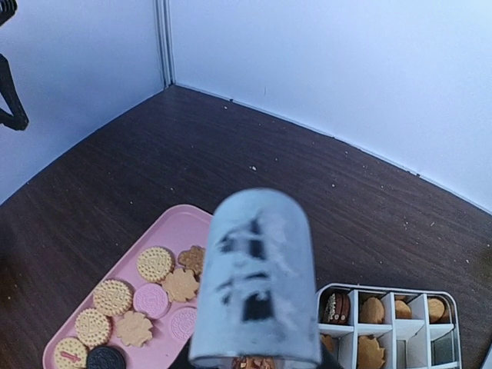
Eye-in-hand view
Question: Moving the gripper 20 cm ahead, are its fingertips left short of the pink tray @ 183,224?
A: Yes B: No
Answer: A

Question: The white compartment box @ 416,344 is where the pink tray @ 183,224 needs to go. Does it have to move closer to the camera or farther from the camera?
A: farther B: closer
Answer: B

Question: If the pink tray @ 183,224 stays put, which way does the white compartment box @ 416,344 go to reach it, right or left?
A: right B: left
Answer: B

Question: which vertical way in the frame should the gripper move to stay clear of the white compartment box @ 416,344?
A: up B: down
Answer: A

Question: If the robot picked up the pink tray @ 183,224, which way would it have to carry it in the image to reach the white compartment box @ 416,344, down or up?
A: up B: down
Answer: B

